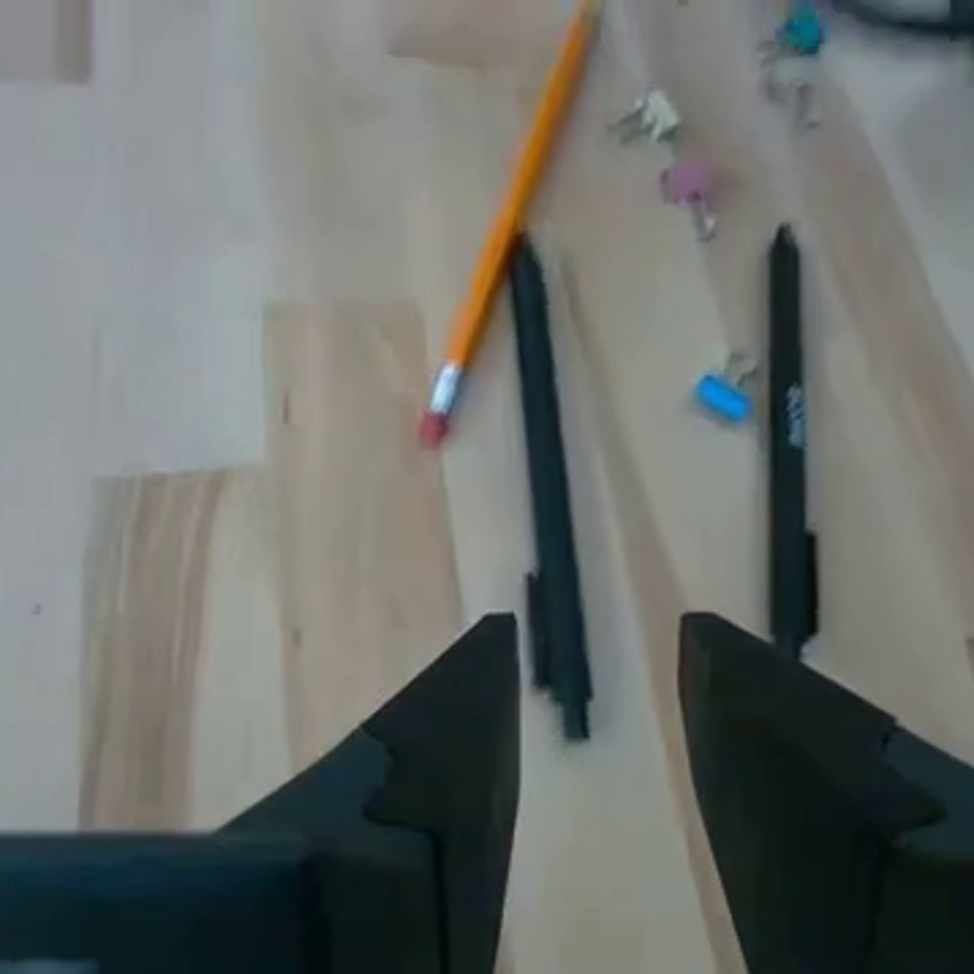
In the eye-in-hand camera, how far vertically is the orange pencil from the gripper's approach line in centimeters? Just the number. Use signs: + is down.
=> -8.7
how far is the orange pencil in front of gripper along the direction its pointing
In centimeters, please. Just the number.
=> 22.5
